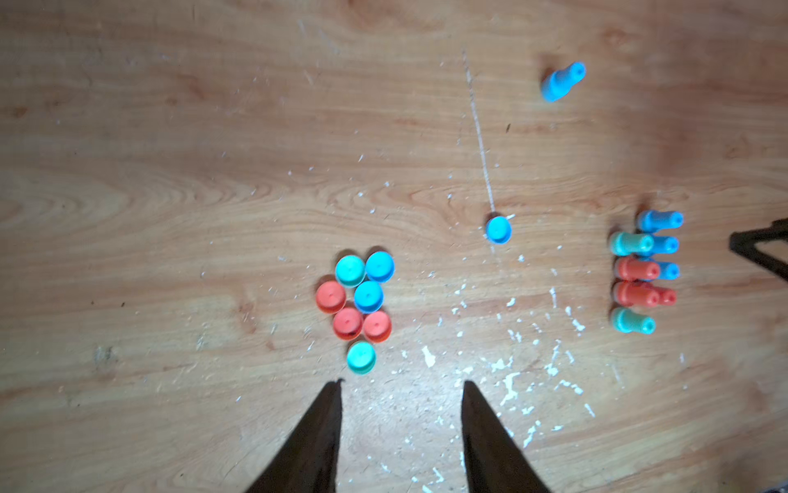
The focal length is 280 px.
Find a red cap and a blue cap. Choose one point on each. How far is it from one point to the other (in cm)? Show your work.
Red cap: pixel (376, 327), depth ≈ 25.2 cm
Blue cap: pixel (379, 262), depth ≈ 25.5 cm
Offset across the image ≈ 5.5 cm
Depth offset = 25.5 - 25.2 = 0.3 cm
Distance = √(offset across the image² + depth offset²) = √(5.5² + 0.3²) = 5.5 cm
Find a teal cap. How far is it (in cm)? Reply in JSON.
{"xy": [362, 358], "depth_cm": 24.8}
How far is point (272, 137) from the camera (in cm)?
24.0
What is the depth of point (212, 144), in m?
0.229
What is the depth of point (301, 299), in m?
0.241
